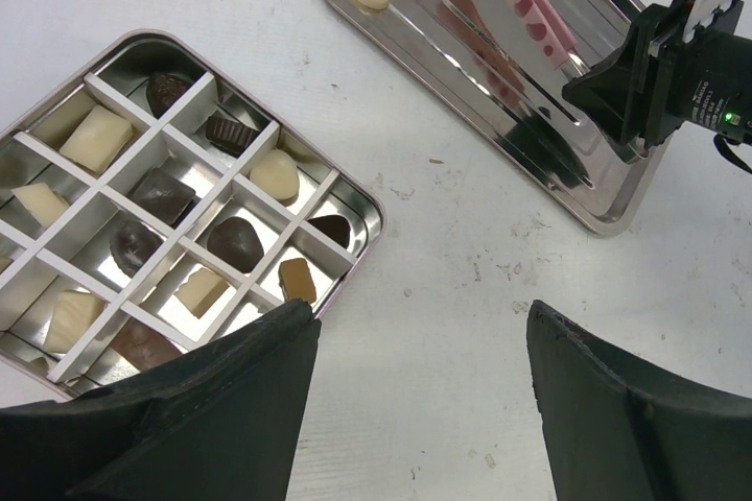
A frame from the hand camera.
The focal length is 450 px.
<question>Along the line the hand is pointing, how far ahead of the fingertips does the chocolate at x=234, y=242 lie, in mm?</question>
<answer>Still 97 millimetres.</answer>
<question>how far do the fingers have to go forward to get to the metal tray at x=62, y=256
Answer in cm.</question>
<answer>Approx. 6.9 centimetres.</answer>
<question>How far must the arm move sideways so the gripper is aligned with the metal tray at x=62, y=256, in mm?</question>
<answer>Close to 196 millimetres to the left.</answer>
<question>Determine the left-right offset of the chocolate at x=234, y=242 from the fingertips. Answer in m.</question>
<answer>Just about 0.117 metres to the left.</answer>
